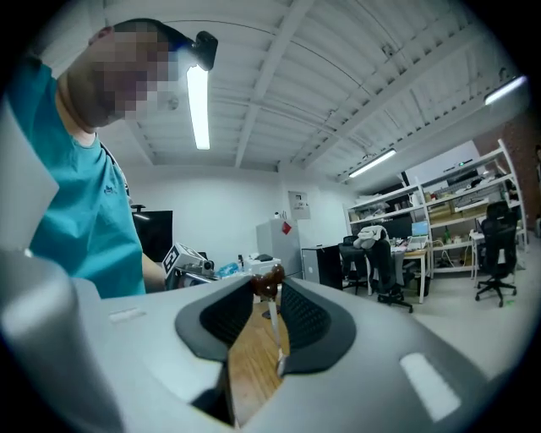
Which is farther from the spot the photo was taken from, pixel (249, 167) or pixel (202, 214)? pixel (249, 167)
From this vantage point, how far off is pixel (311, 198) (m)? ~3.2 m
In this picture, how far from the camera is pixel (344, 136) (m)? ~2.0 m
How far from the camera would you say pixel (213, 215) is (m)? ~2.5 m
Could you estimate how far pixel (226, 209) is from the camera (m)? ~2.6 m
